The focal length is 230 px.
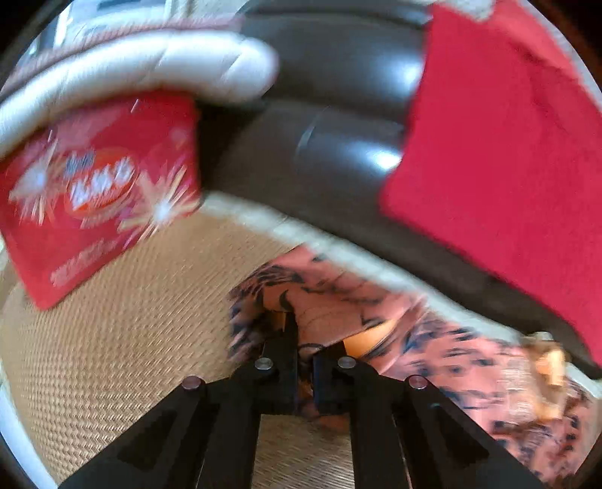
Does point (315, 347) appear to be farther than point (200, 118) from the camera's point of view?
No

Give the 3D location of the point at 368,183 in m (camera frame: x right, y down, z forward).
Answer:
(0.083, -0.092, 0.266)

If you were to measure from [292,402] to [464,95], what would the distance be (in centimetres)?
38.8

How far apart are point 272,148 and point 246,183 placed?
0.07 metres

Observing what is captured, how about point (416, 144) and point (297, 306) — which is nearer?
point (297, 306)

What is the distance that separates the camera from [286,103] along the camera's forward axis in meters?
0.30

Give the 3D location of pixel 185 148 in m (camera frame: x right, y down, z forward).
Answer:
(-0.147, -0.141, 0.245)

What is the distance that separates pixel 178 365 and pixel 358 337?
14.7cm

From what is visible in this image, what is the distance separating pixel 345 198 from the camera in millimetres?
281

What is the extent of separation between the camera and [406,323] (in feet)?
0.40

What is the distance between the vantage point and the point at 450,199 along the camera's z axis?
0.779ft

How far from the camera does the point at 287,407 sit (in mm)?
65

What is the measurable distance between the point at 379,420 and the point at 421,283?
270 millimetres

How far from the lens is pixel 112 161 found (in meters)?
0.16

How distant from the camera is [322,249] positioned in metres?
0.29

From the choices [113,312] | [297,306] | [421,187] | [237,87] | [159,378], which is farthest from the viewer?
[421,187]

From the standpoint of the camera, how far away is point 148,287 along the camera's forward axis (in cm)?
20.4

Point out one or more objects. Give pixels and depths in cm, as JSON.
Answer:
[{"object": "woven straw mat", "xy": [132, 338], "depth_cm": 16.1}]
